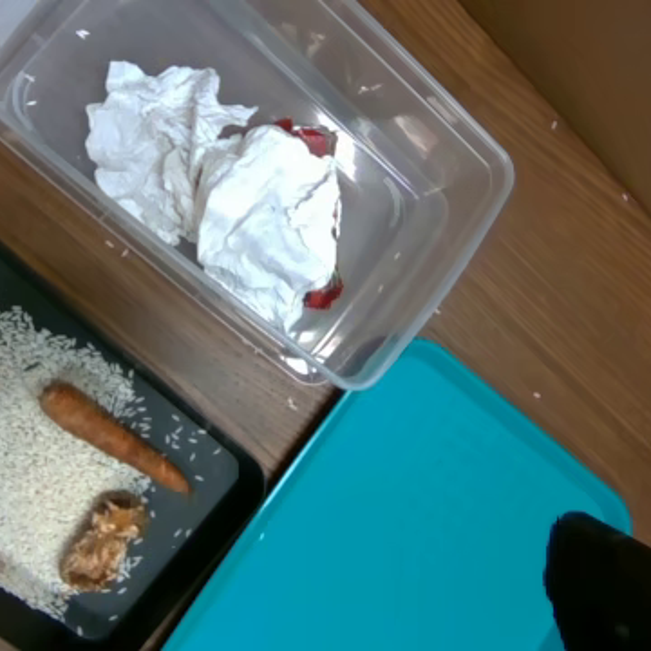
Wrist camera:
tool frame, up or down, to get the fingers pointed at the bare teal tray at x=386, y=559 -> The gripper should go down.
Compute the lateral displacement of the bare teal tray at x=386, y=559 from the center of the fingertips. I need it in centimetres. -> Should be 9 centimetres to the right.
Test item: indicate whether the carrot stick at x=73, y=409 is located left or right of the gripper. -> Confirmed: left.
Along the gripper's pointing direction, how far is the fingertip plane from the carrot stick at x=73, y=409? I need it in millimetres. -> Still 250 millimetres.
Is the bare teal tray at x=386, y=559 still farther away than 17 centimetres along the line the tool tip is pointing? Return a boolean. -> true
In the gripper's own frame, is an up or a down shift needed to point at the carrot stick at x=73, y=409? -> It's down in the gripper's frame.
